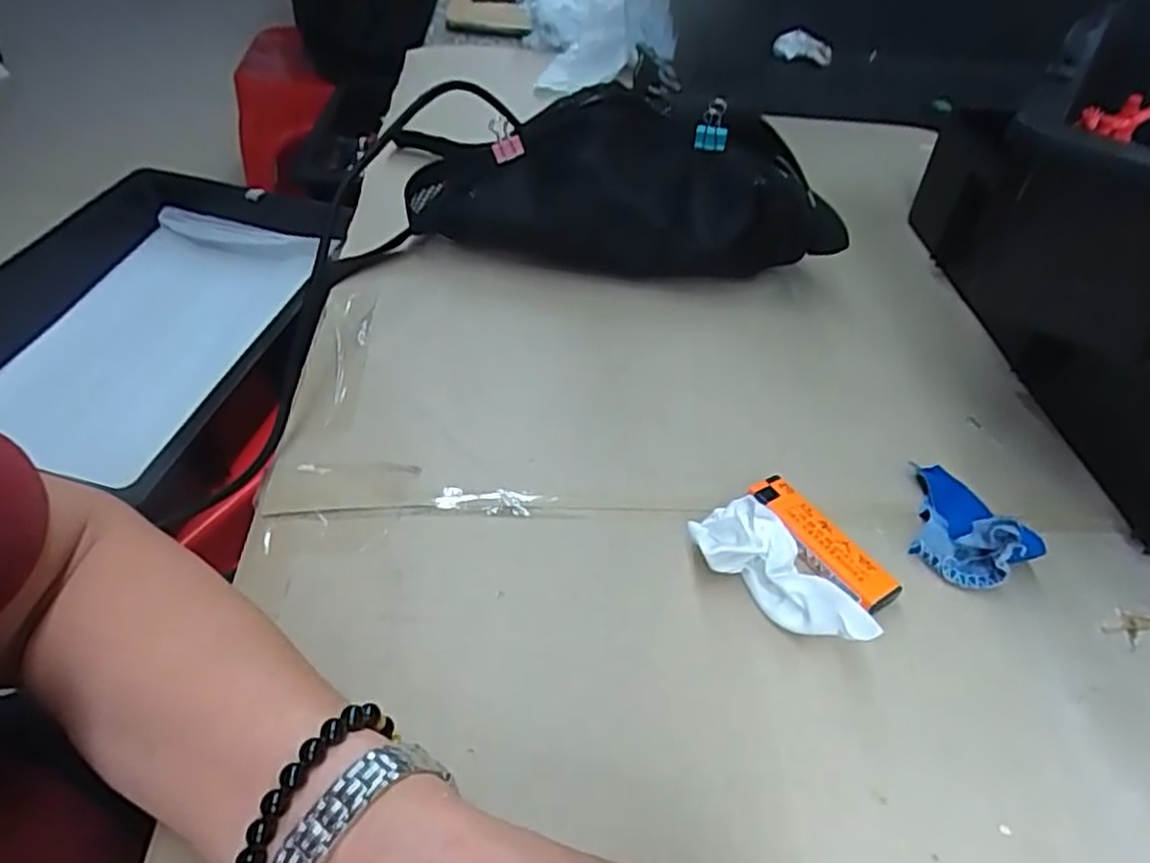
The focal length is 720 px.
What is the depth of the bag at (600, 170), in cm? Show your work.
Edges: (427, 164), (848, 246)
Physical size ~ 29.4 cm
Size in the image = sqrt((848 - 427)**2 + (246 - 164)**2) = 429 px
Distance from the camera = focal length * physical size / size in the image = 720 * 29.4 / 429 = 49.3 cm
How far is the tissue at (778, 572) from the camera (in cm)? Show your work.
Edges: (733, 499), (868, 640)
Physical size ~ 8.7 cm
Size in the image = sqrt((868 - 733)**2 + (640 - 499)**2) = 195 px
Distance from the camera = focal length * physical size / size in the image = 720 * 8.7 / 195 = 32.1 cm
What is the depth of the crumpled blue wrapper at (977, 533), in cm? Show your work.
Edges: (912, 463), (1045, 554)
Physical size ~ 8.0 cm
Size in the image = sqrt((1045 - 912)**2 + (554 - 463)**2) = 161 px
Distance from the camera = focal length * physical size / size in the image = 720 * 8.0 / 161 = 35.8 cm
